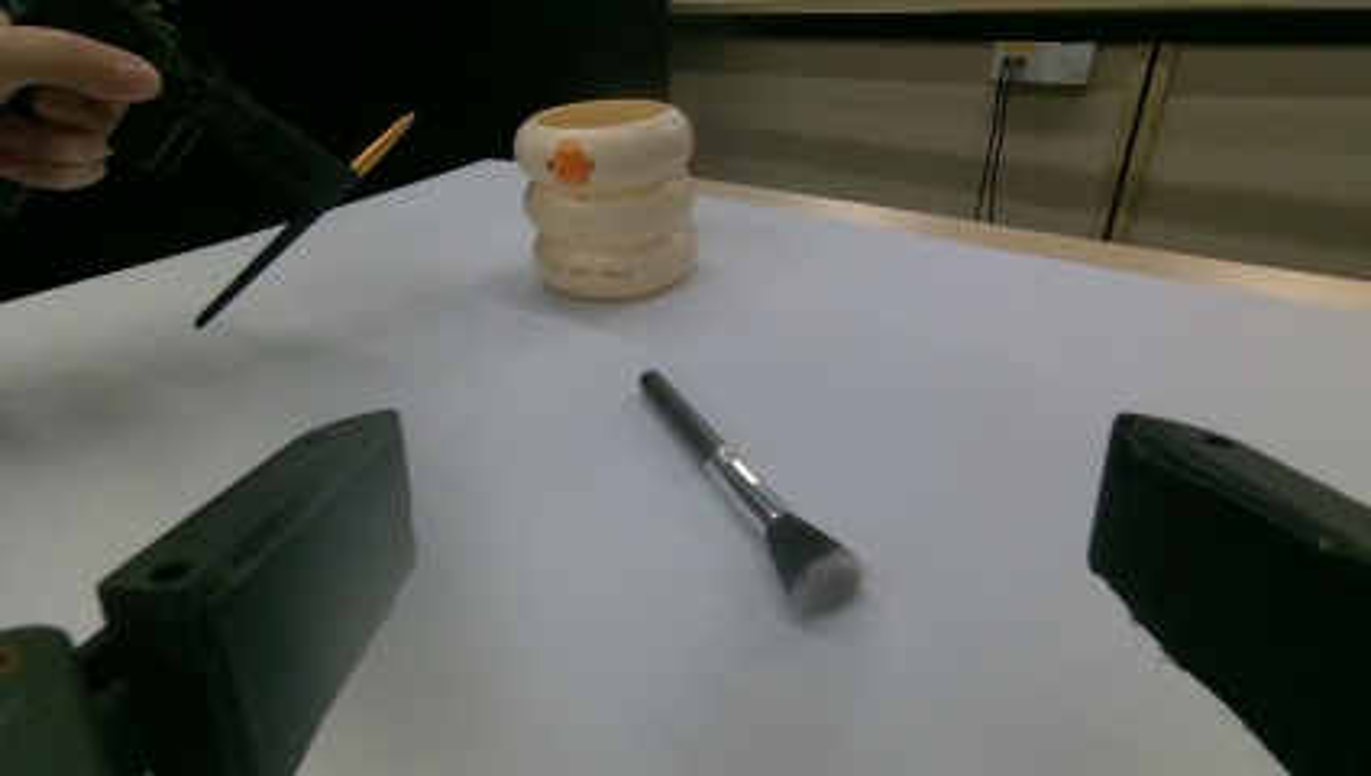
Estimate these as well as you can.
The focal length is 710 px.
Q1. If the aim is to nudge the thin paintbrush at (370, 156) so it ends up further from the cup, should the gripper contact the thin paintbrush on its right or left side from the camera's perspective?
A1. right

Q2. Swinging the camera right or left: which one points it more at the thin paintbrush?
A2. left

